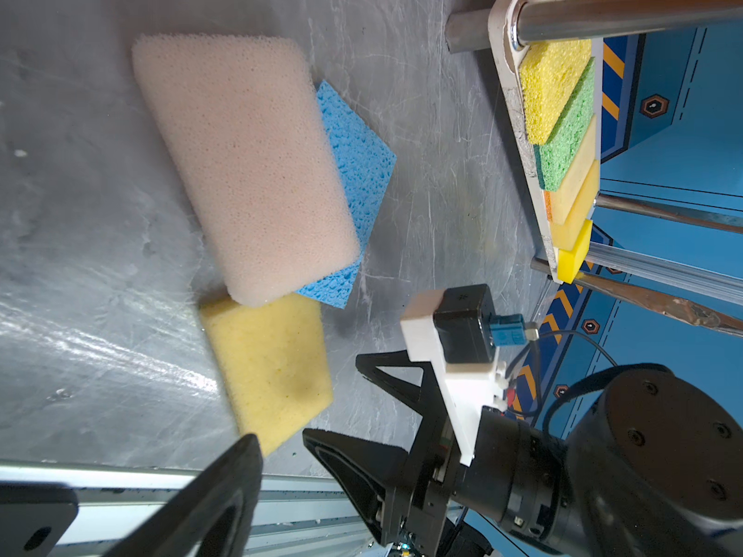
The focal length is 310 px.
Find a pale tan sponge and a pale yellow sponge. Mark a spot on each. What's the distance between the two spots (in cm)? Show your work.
Pale tan sponge: pixel (227, 89), depth ≈ 13.8 cm
Pale yellow sponge: pixel (562, 198), depth ≈ 38.2 cm
Difference in the image plane ≈ 26.2 cm
Depth difference = 38.2 - 13.8 = 24.4 cm
Straight-line distance = √(difference in the image plane² + depth difference²) = √(26.2² + 24.4²) = 35.8 cm
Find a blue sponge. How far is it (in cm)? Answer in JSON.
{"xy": [363, 157], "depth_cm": 22.2}
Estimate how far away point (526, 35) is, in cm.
23.4
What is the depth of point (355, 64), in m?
0.217
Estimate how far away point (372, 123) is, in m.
0.242
